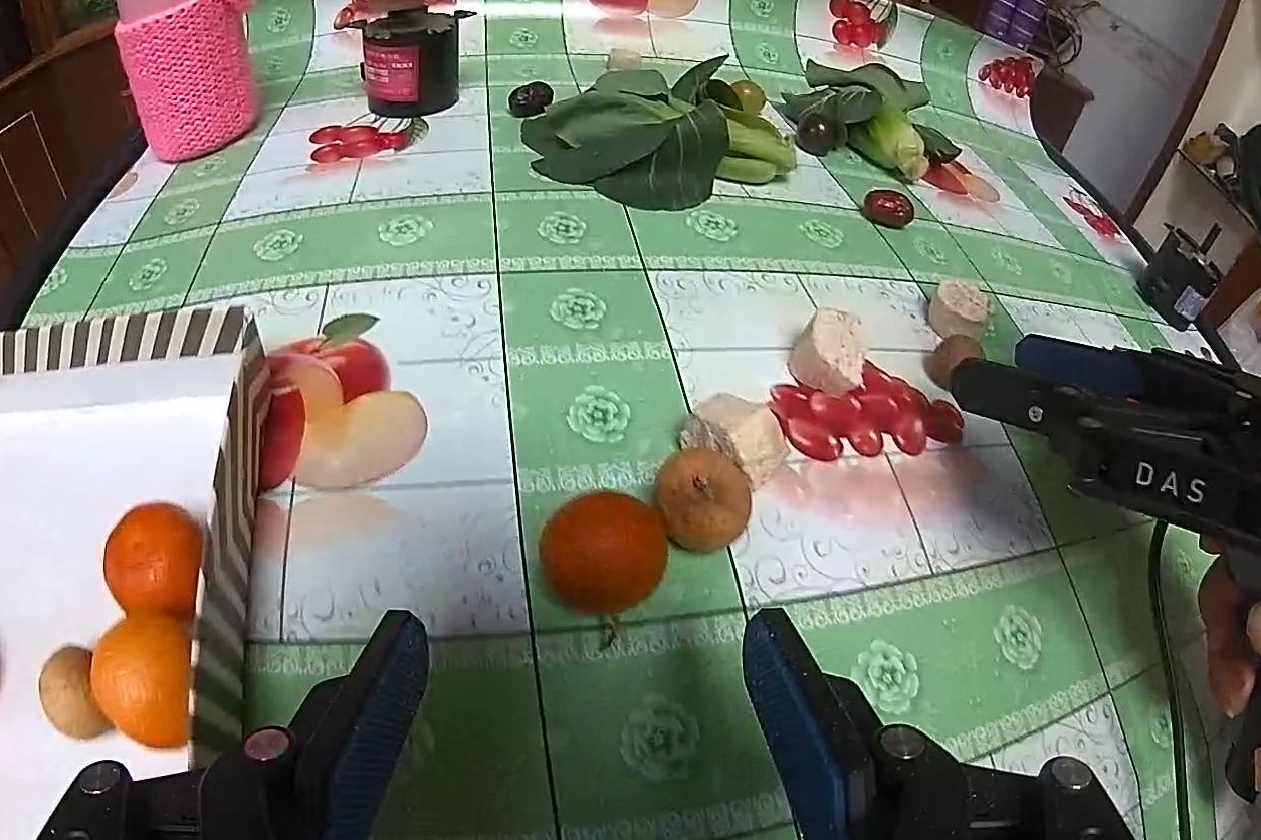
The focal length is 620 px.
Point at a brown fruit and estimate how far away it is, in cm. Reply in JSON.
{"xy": [700, 491], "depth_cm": 15.5}
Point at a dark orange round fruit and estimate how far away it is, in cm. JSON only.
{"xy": [605, 546], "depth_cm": 14.2}
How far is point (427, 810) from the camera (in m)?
0.126
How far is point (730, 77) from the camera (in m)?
0.387
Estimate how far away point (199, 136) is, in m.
0.273
